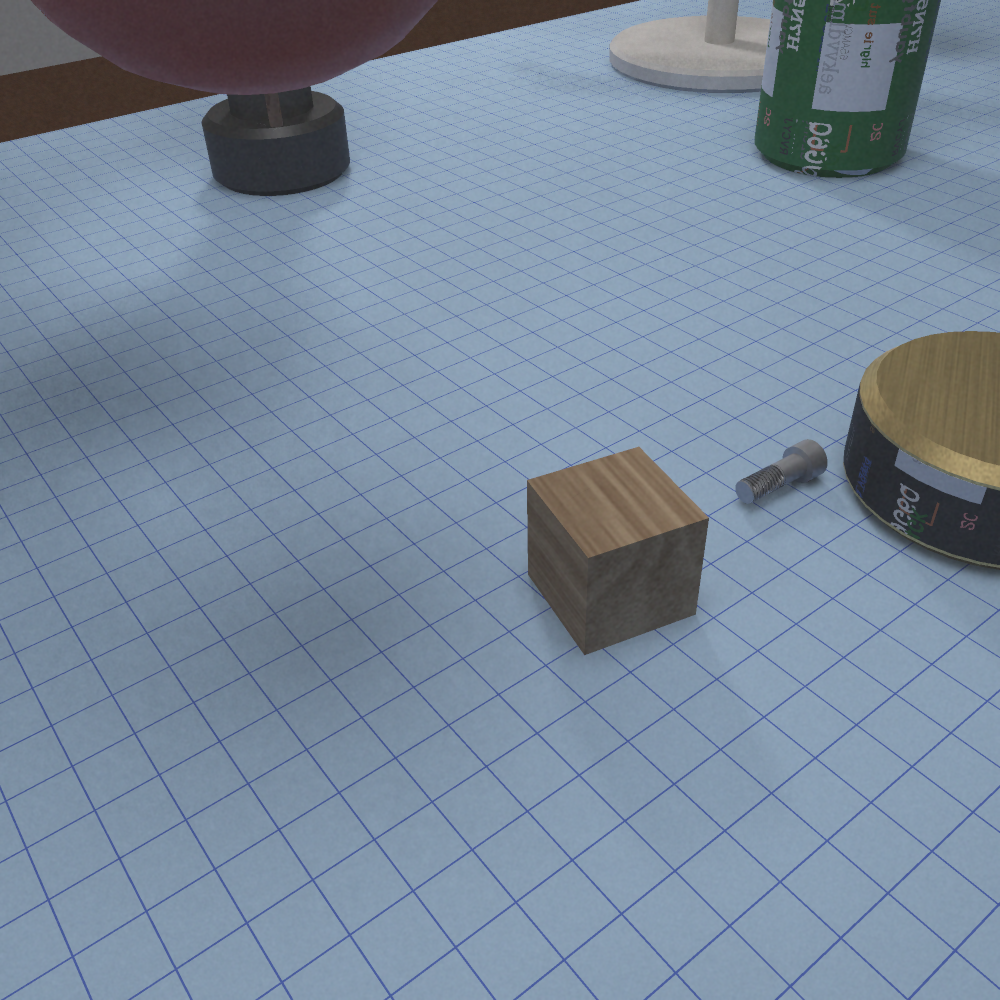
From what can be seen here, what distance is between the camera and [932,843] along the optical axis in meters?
0.215

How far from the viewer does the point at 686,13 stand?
0.806 m

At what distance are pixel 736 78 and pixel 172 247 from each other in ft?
1.235

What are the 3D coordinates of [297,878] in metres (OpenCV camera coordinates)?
(-0.044, 0.082, 0.212)

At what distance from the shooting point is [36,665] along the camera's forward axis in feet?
0.862

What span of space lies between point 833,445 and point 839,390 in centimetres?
3.6

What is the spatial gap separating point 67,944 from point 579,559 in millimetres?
140

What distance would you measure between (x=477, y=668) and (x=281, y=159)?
34.7 cm

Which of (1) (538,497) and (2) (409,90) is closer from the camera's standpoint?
(1) (538,497)

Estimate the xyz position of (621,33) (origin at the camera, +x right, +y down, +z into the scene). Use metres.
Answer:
(0.088, -0.336, 0.707)

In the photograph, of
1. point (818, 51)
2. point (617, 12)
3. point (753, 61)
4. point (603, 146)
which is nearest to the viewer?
point (818, 51)

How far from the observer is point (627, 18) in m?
0.798

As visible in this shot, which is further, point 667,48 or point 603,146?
point 667,48

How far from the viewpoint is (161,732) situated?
9.61 inches

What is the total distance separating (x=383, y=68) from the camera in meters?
0.703

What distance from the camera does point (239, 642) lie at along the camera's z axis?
267 millimetres

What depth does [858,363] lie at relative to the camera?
0.371 metres
